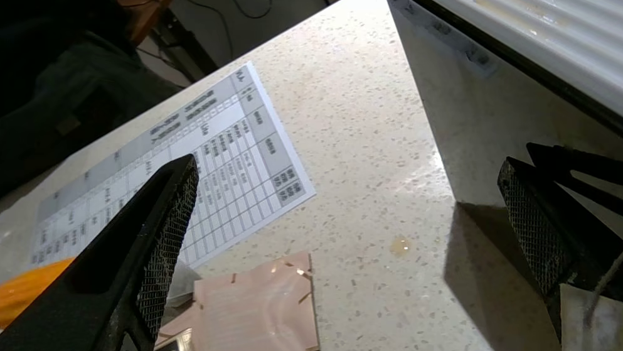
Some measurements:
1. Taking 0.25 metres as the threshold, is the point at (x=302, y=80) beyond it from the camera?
Yes.
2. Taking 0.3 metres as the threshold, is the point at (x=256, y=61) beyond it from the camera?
Yes.
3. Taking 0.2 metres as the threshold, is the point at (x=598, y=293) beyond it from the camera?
No.
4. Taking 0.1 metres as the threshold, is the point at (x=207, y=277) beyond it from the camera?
Yes.
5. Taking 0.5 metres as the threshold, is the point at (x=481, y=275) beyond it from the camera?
No.
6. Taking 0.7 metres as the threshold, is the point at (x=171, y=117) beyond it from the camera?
No.
